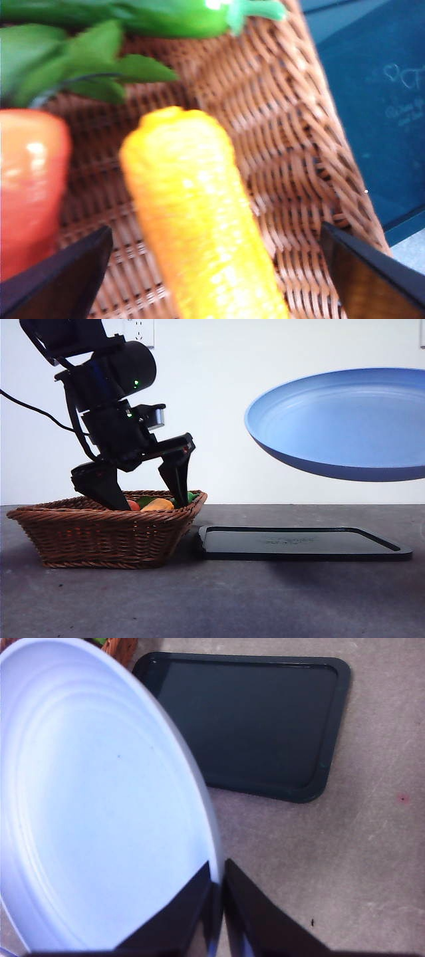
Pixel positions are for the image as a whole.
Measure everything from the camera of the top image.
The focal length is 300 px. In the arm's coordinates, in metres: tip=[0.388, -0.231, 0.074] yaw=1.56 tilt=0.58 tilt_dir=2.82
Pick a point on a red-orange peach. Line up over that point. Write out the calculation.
Red-orange peach: pixel (30, 186)
Going straight down, the gripper lands at: (219, 232)
Error right in the picture ≈ -0.071 m
Error up in the picture ≈ 0.017 m
Picture right, in the arm's axes = (cos(yaw), sin(yaw)) = (cos(1.56), sin(1.56)) = (0.011, 1.000)
Picture up, in the arm's axes = (-sin(yaw), cos(yaw)) = (-1.000, 0.011)
Move = error right × picture right + error up × picture up = -0.071 × (0.011, 1.000) + 0.017 × (-1.000, 0.011) = (-0.018, -0.071) m
Target = tip + move = (0.388, -0.231) + (-0.018, -0.071) = (0.370, -0.302) m
Length of the move = √((-0.018)² + (-0.071)²) = 0.073 m
Lined up before the move (within 0.02 m)? 0.073 ≥ 0.02, so no
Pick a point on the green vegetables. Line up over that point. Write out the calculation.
Green vegetables: pixel (100, 74)
Going straight down, the gripper lands at: (219, 232)
Error right in the picture ≈ -0.051 m
Error up in the picture ≈ 0.065 m
Picture right, in the arm's axes = (cos(yaw), sin(yaw)) = (cos(1.56), sin(1.56)) = (0.011, 1.000)
Picture up, in the arm's axes = (-sin(yaw), cos(yaw)) = (-1.000, 0.011)
Move = error right × picture right + error up × picture up = -0.051 × (0.011, 1.000) + 0.065 × (-1.000, 0.011) = (-0.066, -0.050) m
Target = tip + move = (0.388, -0.231) + (-0.066, -0.050) = (0.322, -0.281) m
Length of the move = √((-0.066)² + (-0.050)²) = 0.083 m
Lined up before the move (within 0.02 m)? 0.083 ≥ 0.02, so no
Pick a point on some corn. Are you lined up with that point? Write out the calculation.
Corn: pixel (199, 219)
Going straight down, the gripper lands at: (219, 232)
Error right in the picture ≈ -0.010 m
Error up in the picture ≈ 0.005 m
Picture right, in the arm's axes = (cos(yaw), sin(yaw)) = (cos(1.56), sin(1.56)) = (0.011, 1.000)
Picture up, in the arm's axes = (-sin(yaw), cos(yaw)) = (-1.000, 0.011)
Move = error right × picture right + error up × picture up = -0.010 × (0.011, 1.000) + 0.005 × (-1.000, 0.011) = (-0.005, -0.010) m
Target = tip + move = (0.388, -0.231) + (-0.005, -0.010) = (0.383, -0.241) m
Length of the move = √((-0.005)² + (-0.010)²) = 0.011 m
Lined up (within 0.02 m)? 0.011 < 0.02, so yes
